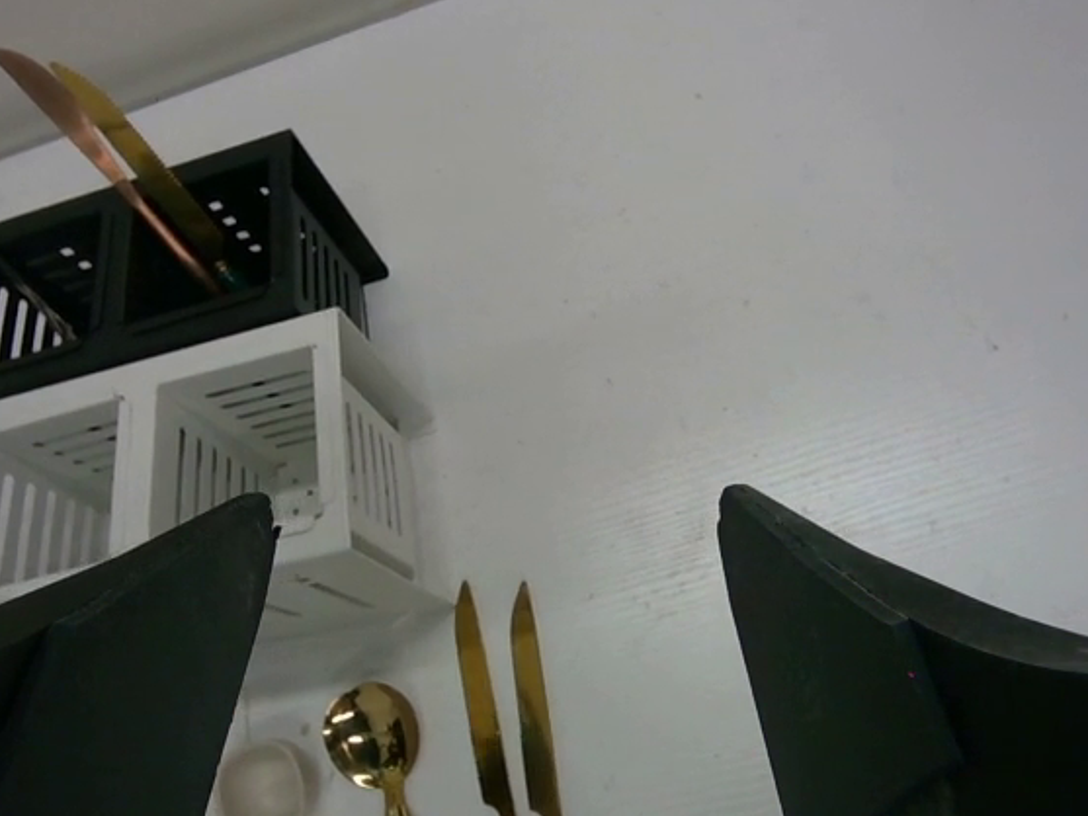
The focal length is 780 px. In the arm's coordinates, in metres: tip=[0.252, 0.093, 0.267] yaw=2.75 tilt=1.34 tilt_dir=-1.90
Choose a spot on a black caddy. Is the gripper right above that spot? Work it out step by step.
Black caddy: at (327, 248)
Spot straight below the gripper: (641, 670)
Gap right in the image ≈ -0.142 m
Gap up in the image ≈ 0.210 m
Image right, in the arm's axes = (cos(yaw), sin(yaw)) = (cos(2.75), sin(2.75)) = (-0.924, 0.382)
Image up, in the arm's axes = (-sin(yaw), cos(yaw)) = (-0.382, -0.924)
Move = gap right × image right + gap up × image up = -0.142 × (-0.924, 0.382) + 0.210 × (-0.382, -0.924) = (0.051, -0.248) m
Goal = tip + move = (0.252, 0.093) + (0.051, -0.248) = (0.303, -0.155) m
Length of the move = √(0.051² + (-0.248)²) = 0.253 m
Lined up (within 0.02 m)? 0.253 ≥ 0.02, so no
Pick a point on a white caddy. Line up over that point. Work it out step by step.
White caddy: at (206, 467)
Spot straight below the gripper: (641, 670)
Gap right in the image ≈ -0.186 m
Gap up in the image ≈ 0.087 m
Image right, in the arm's axes = (cos(yaw), sin(yaw)) = (cos(2.75), sin(2.75)) = (-0.924, 0.382)
Image up, in the arm's axes = (-sin(yaw), cos(yaw)) = (-0.382, -0.924)
Move = gap right × image right + gap up × image up = -0.186 × (-0.924, 0.382) + 0.087 × (-0.382, -0.924) = (0.139, -0.151) m
Goal = tip + move = (0.252, 0.093) + (0.139, -0.151) = (0.391, -0.058) m
Length of the move = √(0.139² + (-0.151)²) = 0.205 m
Lined up before the move (within 0.02 m)? 0.205 ≥ 0.02, so no
